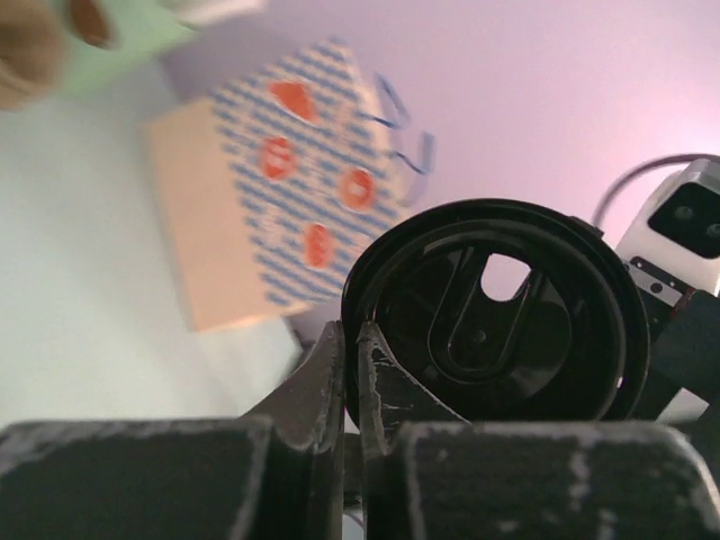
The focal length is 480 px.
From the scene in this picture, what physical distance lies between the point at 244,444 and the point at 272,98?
1.933 feet

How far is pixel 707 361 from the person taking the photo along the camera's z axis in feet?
0.856

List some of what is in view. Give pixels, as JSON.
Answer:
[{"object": "round black lid", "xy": [509, 305]}]

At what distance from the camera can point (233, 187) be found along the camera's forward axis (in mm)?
588

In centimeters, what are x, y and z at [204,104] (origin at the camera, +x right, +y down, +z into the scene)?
(-19.3, -20.5, 59.6)

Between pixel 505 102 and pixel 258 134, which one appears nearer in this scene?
pixel 258 134

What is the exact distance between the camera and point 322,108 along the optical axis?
55.6 cm

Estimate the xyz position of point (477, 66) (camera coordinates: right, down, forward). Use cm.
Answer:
(17.3, -30.0, 71.3)

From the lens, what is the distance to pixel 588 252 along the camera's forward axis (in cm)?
13.3

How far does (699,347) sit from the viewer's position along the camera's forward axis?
0.262 meters

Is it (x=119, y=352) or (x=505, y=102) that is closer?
(x=119, y=352)

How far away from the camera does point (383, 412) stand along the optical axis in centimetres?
8.0

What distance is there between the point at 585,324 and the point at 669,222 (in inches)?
7.03

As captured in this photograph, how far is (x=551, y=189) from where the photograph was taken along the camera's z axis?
76.5 cm

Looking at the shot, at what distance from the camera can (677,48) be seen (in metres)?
0.669

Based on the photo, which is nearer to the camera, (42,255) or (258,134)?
(42,255)

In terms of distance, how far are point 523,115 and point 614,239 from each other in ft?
0.824

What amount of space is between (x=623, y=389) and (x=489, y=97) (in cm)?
67.3
